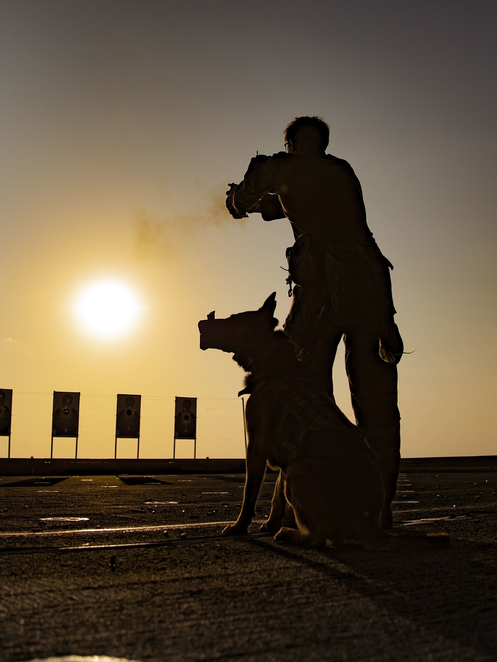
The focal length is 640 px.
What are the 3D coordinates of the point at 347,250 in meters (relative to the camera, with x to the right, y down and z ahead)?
(0.67, -0.54, 4.30)

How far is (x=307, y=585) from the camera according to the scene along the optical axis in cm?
221

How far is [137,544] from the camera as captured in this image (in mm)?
3281

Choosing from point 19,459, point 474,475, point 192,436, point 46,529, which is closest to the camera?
point 46,529

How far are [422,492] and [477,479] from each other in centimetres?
812

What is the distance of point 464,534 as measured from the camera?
386cm

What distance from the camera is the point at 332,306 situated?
4.34 metres

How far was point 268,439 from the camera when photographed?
3.56 m

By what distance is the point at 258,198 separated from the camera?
460cm

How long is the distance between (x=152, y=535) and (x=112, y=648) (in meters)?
2.43

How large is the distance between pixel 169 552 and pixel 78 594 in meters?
0.95

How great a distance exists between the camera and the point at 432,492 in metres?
9.05

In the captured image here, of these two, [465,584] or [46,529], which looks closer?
[465,584]

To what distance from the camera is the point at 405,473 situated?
25.7 m

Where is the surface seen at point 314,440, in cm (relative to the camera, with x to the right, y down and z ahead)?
(34, 56, 324)

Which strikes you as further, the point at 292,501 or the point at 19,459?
the point at 19,459

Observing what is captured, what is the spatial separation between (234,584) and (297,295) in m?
2.56

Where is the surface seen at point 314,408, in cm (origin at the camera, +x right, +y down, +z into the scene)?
(36, 42, 343)

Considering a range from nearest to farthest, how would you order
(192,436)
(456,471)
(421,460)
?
(456,471) < (421,460) < (192,436)

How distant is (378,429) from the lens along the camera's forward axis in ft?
14.0

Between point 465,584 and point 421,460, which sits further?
point 421,460

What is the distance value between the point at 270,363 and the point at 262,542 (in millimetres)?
1028

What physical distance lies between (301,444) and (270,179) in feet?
6.73
